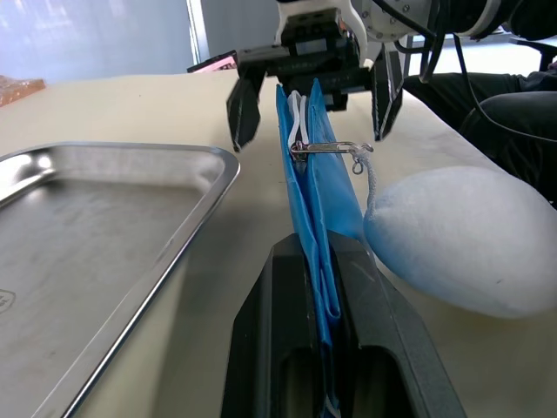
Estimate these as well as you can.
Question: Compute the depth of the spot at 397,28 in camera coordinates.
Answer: 0.273 m

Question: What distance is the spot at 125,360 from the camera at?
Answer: 0.140 m

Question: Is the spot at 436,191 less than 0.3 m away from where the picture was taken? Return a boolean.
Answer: true

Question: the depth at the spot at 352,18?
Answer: 0.212 m

